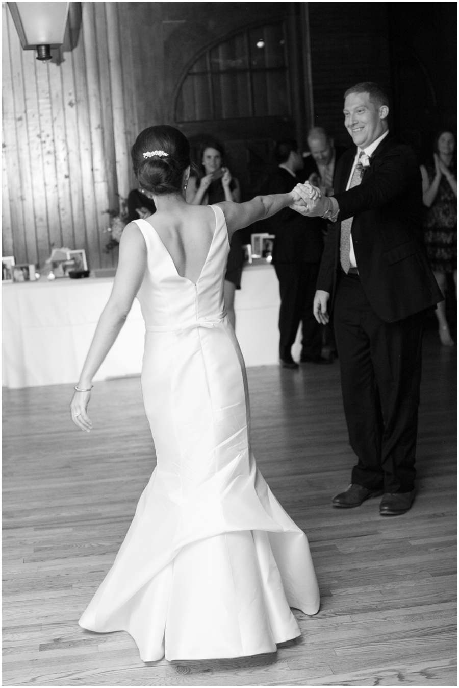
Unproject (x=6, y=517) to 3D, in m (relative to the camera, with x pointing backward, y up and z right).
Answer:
(-3.52, -0.80, -1.03)

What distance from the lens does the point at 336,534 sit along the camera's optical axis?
10.3 ft

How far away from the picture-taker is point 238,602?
7.13 ft

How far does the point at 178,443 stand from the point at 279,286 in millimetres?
4423

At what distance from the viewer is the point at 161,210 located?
7.24 ft

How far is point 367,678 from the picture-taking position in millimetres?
2152

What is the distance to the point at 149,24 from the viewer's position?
820 cm

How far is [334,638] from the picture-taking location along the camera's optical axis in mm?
2363

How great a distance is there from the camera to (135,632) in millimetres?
2361

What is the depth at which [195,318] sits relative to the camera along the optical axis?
2.25m

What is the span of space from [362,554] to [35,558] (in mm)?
1303

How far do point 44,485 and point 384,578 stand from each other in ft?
6.38

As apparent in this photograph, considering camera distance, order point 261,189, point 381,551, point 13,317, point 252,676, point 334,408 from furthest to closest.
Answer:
point 261,189, point 13,317, point 334,408, point 381,551, point 252,676

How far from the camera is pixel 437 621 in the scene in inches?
95.7

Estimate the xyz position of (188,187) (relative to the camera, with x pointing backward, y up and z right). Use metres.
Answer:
(-5.92, 1.22, -0.32)

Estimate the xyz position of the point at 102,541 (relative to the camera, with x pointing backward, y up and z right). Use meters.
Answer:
(-3.19, -0.83, -0.53)

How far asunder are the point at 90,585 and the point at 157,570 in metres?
0.67

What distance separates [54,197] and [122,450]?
4647 millimetres

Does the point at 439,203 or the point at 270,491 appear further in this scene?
the point at 439,203

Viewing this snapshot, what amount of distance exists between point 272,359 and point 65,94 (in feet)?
12.6

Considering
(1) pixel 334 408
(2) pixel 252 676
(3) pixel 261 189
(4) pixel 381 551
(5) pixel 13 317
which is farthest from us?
(3) pixel 261 189

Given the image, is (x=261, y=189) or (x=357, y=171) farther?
(x=261, y=189)

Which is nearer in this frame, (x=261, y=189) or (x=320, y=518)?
(x=320, y=518)
